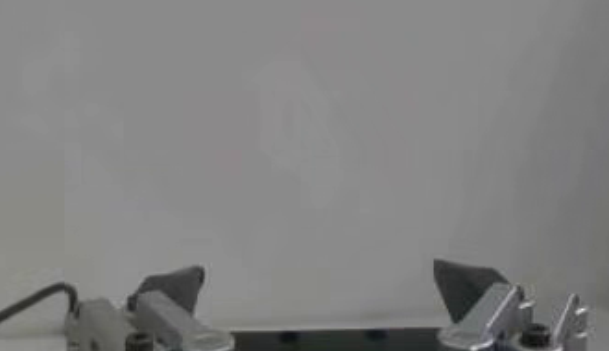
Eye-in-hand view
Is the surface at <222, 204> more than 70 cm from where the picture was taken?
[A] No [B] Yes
A
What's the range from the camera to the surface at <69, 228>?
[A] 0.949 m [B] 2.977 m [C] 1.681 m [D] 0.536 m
D
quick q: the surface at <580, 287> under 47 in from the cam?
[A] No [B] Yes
B
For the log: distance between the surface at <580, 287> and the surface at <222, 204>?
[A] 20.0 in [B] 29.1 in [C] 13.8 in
C
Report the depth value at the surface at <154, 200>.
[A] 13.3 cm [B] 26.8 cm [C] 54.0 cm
C
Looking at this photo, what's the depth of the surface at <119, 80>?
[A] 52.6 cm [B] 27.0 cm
A
